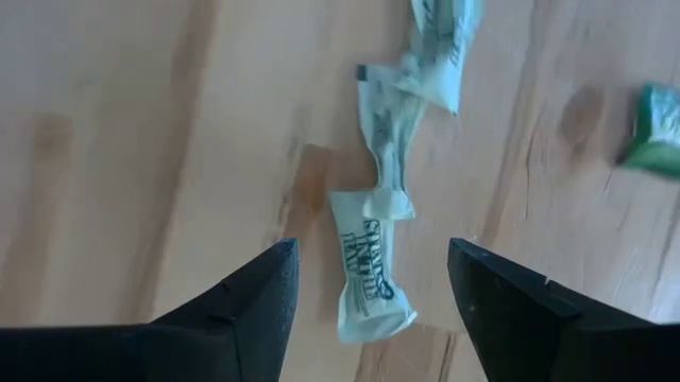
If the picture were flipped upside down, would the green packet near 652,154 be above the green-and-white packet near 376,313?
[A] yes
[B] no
B
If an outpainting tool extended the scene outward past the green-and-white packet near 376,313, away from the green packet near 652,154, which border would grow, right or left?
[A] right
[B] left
B
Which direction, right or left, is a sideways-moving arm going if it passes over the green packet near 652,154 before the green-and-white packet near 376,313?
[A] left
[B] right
A
